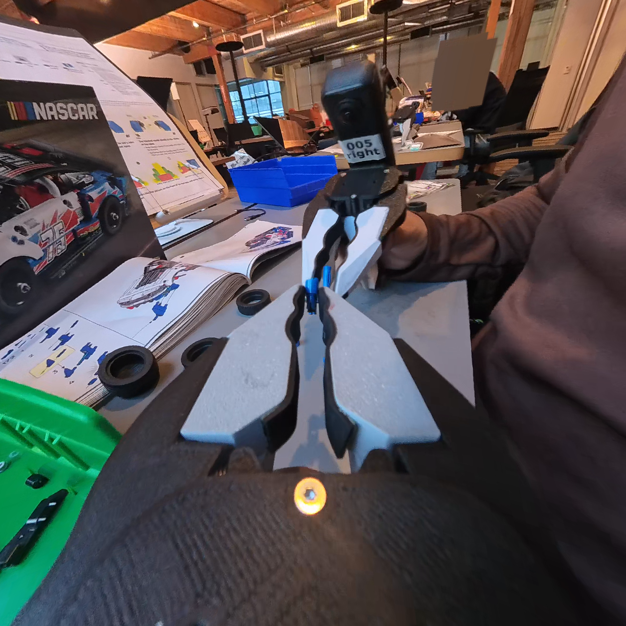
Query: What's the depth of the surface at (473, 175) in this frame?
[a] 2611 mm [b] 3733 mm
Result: a
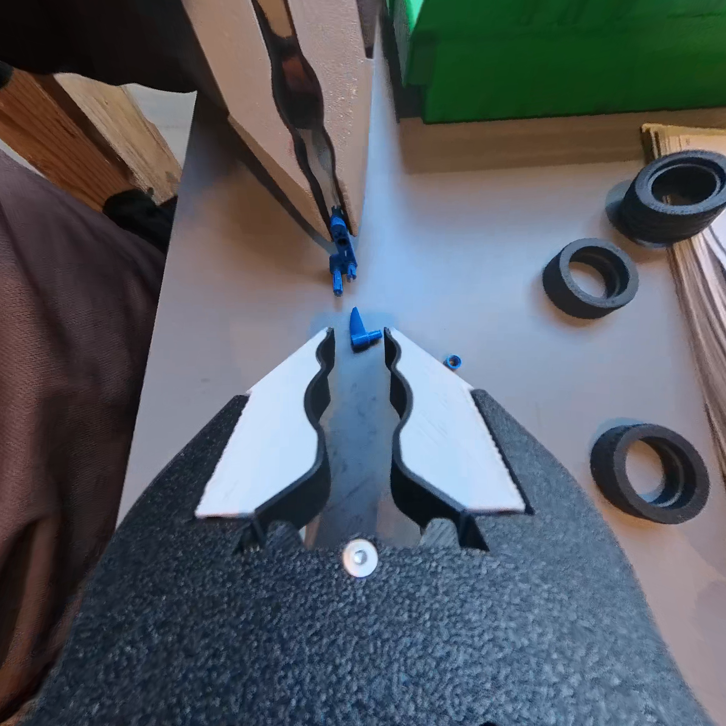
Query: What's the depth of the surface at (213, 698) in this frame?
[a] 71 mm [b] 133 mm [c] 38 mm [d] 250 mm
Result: c
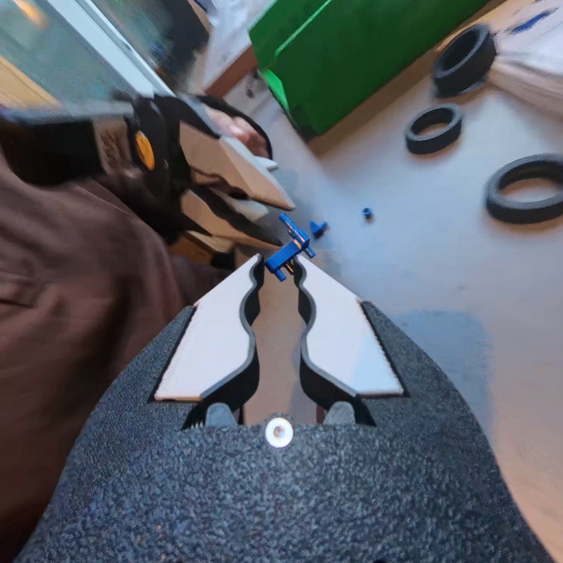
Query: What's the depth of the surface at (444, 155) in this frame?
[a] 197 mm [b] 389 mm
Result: a
